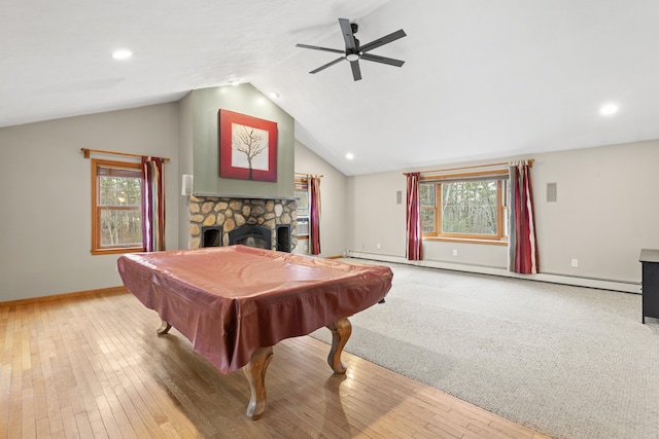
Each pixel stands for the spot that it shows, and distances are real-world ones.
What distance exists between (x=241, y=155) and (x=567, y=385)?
4.96 metres

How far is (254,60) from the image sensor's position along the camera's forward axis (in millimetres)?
3852

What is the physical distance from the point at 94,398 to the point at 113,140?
3.88 meters

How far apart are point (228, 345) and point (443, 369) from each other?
1690mm

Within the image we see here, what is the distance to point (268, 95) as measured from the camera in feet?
18.2

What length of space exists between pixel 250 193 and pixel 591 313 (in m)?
5.00

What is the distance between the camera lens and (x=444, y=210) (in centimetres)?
661

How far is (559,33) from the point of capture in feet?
10.2

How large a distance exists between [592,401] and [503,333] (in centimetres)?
111

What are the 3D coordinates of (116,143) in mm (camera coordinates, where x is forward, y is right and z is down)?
(4570, -3146, -1127)

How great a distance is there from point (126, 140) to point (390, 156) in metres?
4.77

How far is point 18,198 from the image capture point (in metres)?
3.84

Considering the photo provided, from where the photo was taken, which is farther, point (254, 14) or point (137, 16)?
point (254, 14)

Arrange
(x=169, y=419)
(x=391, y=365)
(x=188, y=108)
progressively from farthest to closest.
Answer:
(x=188, y=108) > (x=391, y=365) > (x=169, y=419)

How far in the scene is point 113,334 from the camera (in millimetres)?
2953

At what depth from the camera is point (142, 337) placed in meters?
2.88

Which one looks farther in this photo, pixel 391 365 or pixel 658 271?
pixel 658 271

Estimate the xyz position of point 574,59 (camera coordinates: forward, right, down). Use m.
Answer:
(3.35, 2.65, -1.74)

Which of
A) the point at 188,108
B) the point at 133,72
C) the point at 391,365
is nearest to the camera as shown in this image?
the point at 391,365

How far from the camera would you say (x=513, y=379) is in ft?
7.06

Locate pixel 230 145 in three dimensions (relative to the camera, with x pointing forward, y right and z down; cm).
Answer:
(511, -164, -123)

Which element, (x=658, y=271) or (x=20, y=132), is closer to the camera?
(x=658, y=271)

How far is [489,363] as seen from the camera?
2.40 meters
